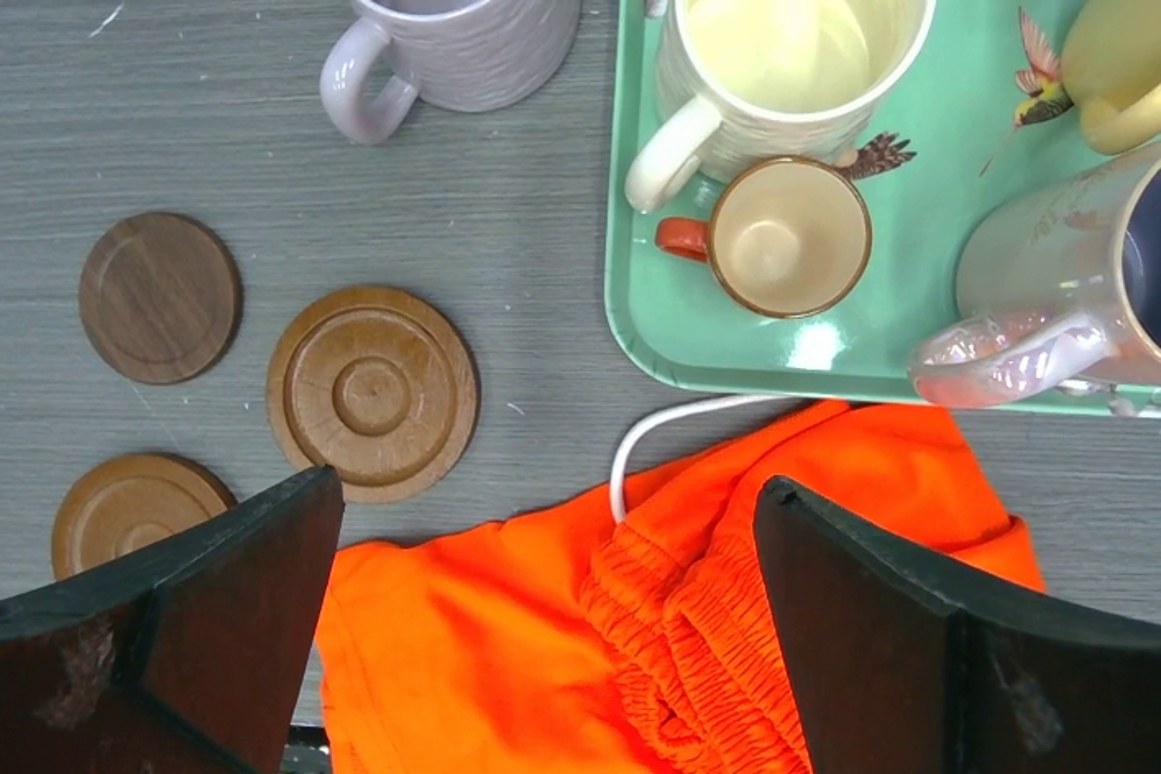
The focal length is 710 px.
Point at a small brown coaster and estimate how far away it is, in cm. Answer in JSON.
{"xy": [143, 497], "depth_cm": 37.4}
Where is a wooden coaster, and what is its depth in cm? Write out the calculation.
Position in the image: (370, 373)
Endpoints: (284, 335), (462, 450)
Size in pixels = √((462 - 284)² + (450 - 335)²) = 212 px
True size ≈ 10.8 cm
Depth = focal length · true size / size in pixels = 710 · 10.8 / 212 = 36.2 cm
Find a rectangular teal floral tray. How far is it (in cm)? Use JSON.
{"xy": [713, 349], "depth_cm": 34.5}
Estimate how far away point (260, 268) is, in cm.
36.9
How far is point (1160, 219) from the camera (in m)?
0.29
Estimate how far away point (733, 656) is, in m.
0.30
